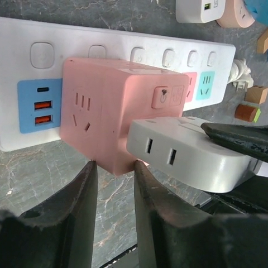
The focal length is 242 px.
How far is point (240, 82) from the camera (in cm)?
41.5
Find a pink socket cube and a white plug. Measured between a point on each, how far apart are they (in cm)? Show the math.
Pink socket cube: pixel (111, 111), depth ≈ 12.7 cm
White plug: pixel (184, 153), depth ≈ 9.8 cm
Gap in the image plane ≈ 3.6 cm
Depth gap = 12.7 − 9.8 = 2.9 cm
Straight-line distance = √(gap in the image plane² + depth gap²) = √(3.6² + 2.9²) = 4.6 cm
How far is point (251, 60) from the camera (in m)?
0.437
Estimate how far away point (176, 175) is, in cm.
10.1
